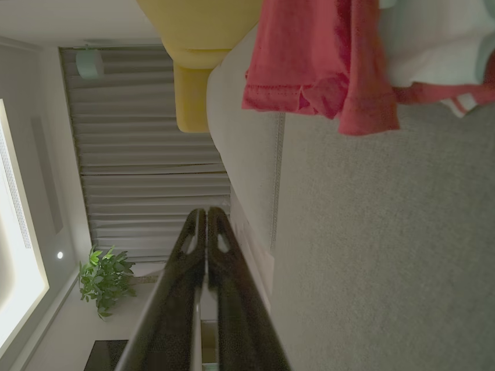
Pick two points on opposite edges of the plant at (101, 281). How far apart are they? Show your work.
Physical span ≈ 73.9 cm
Endpoints: (81, 298), (128, 261)
Span in the image = √((128 - 81)² + (298 - 261)²) = 60 px
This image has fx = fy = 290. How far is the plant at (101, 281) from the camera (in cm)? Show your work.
Depth = focal length × physical span / span in the image = 290 × 73.9 / 60 = 357.2 cm
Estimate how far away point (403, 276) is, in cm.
15.7
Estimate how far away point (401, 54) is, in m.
0.12
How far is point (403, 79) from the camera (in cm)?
11.7
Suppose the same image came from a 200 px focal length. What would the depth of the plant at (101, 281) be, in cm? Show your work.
Depth = focal length × physical span / span in the image = 200 × 73.9 / 60 = 246.3 cm
